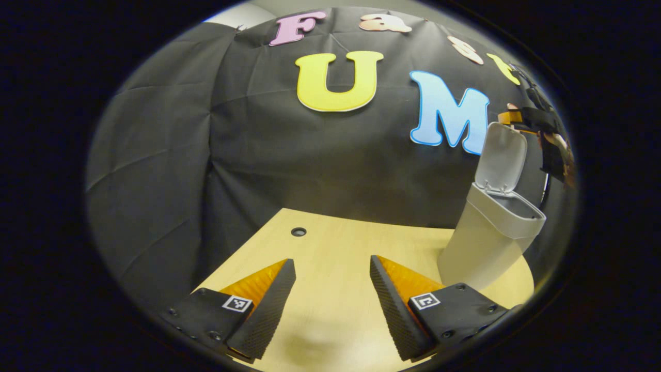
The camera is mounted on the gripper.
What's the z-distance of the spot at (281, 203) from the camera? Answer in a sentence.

The depth is 710 mm.

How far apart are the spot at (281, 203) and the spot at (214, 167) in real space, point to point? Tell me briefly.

~460 mm

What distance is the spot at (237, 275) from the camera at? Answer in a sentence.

It's 345 mm away.

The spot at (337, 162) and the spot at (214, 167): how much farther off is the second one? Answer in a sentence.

My estimate is 148 mm.

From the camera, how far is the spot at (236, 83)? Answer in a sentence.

It's roughly 532 mm from the lens.

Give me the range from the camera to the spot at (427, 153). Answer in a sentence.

The camera is 484 mm from the spot at (427, 153).

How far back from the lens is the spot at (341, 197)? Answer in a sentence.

The camera is 632 mm from the spot at (341, 197).

